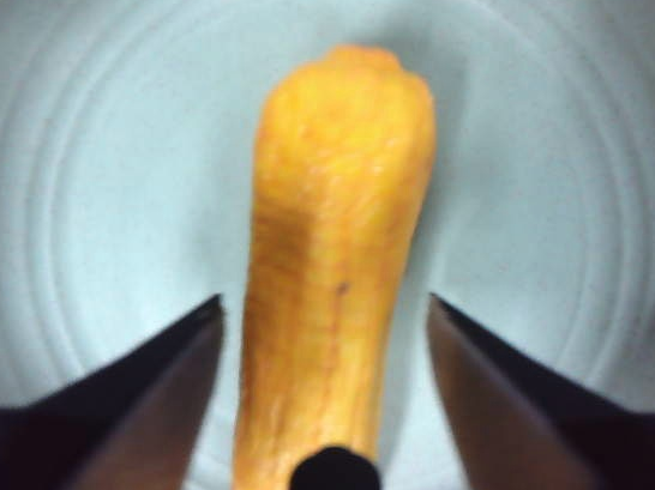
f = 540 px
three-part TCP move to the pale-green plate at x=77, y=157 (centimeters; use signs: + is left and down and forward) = [+6.8, -3.0, +2.9]
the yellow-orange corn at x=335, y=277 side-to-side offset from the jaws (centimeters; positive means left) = -0.2
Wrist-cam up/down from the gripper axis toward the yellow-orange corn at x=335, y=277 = up
